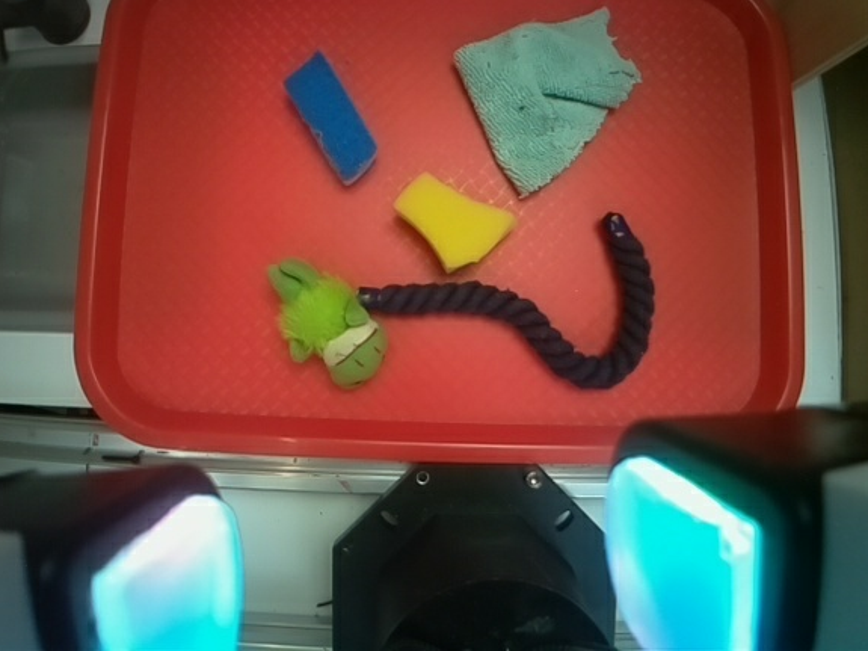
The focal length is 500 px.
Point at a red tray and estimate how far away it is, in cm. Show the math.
Location: (132, 228)
Endpoints: (86, 187), (798, 211)
Size in the image = √((798 - 86)² + (211 - 187)²) = 712 px
True size ≈ 39.3 cm
Distance = focal length · true size / size in the image = 500 · 39.3 / 712 = 27.6 cm
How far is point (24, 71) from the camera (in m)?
0.283
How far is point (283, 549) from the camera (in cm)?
25.8
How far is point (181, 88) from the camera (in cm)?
27.8
